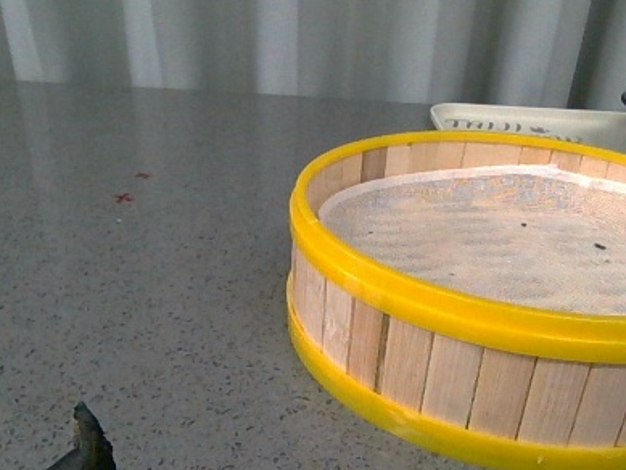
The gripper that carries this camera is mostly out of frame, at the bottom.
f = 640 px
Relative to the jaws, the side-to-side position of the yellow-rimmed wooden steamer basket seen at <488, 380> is 5 centimetres right.
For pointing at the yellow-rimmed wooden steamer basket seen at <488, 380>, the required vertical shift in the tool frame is down.
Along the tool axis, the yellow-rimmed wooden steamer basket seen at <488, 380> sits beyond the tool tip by 10 centimetres.
